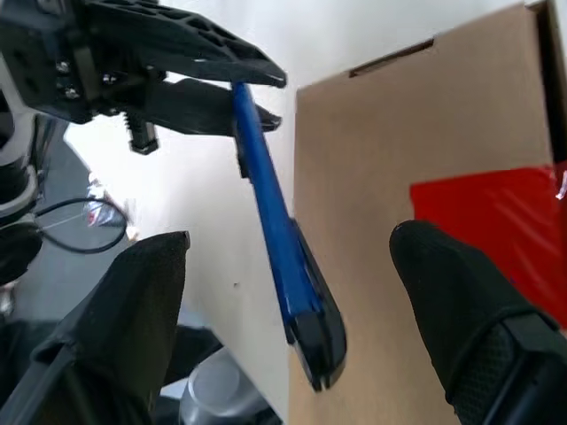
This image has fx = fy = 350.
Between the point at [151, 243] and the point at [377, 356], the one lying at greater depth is the point at [377, 356].
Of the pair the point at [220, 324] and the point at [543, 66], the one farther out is the point at [220, 324].
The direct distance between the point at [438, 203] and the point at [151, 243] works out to 4 in.
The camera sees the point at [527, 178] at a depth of 4 in.
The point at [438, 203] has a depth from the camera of 5 in.
